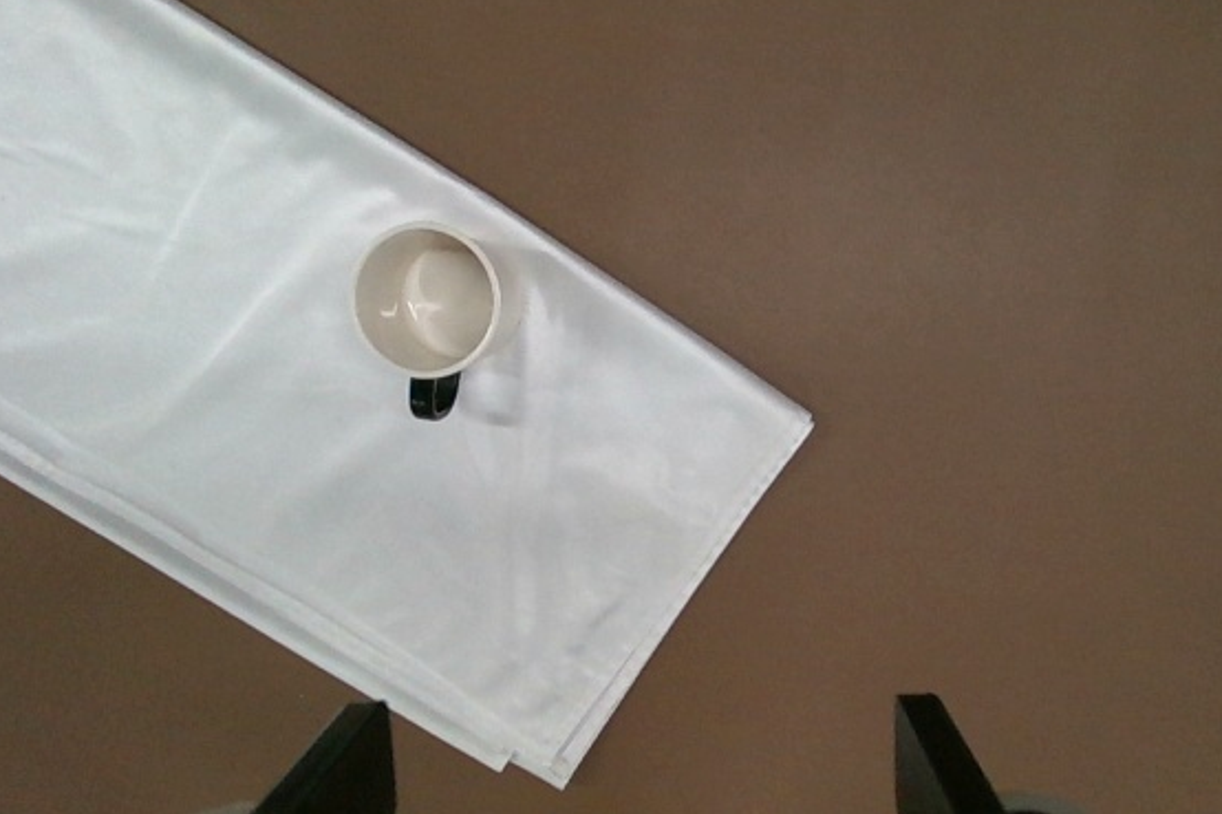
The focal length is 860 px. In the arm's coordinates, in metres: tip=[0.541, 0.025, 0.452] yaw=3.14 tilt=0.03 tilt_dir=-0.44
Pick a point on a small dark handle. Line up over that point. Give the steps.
Small dark handle: pixel (429, 395)
Spot straight below the gripper: (700, 418)
Gap right in the picture ~ -0.177 m
Gap up in the picture ~ 0.024 m
Picture right, in the arm's axes = (cos(yaw), sin(yaw)) = (cos(3.14), sin(3.14)) = (-1.000, 0.002)
Picture up, in the arm's axes = (-sin(yaw), cos(yaw)) = (-0.002, -1.000)
Move = gap right * picture right + gap up * picture up = -0.177 * (-1.000, 0.002) + 0.024 * (-0.002, -1.000) = (0.177, -0.024) m
New position = tip + move = (0.541, 0.025) + (0.177, -0.024) = (0.718, 0.001) m
Distance to move = sqrt(0.177**2 + (-0.024)**2) = 0.179 m
Lined up before moving (within 0.02 m)? 0.179 >= 0.02, so no
